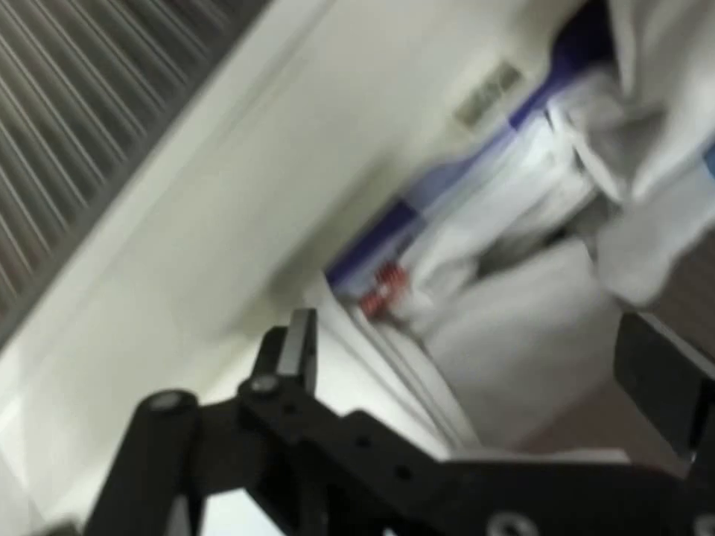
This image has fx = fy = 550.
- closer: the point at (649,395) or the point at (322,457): The point at (322,457)
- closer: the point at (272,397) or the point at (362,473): The point at (362,473)
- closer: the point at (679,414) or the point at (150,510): The point at (150,510)
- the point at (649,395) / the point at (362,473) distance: 97 millimetres
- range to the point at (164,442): 96 millimetres
